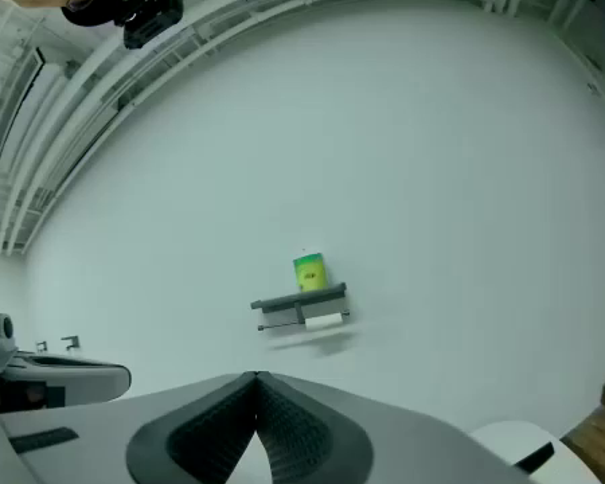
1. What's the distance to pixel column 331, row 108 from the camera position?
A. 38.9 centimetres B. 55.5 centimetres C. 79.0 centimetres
C. 79.0 centimetres
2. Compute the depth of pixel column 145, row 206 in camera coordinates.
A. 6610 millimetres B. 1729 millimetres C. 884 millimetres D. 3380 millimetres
C. 884 millimetres
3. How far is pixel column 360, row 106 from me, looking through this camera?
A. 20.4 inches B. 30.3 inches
B. 30.3 inches
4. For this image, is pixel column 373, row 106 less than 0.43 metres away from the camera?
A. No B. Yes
A. No
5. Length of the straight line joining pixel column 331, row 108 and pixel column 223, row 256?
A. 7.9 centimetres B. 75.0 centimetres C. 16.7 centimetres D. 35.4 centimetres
B. 75.0 centimetres
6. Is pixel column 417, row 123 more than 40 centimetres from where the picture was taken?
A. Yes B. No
A. Yes
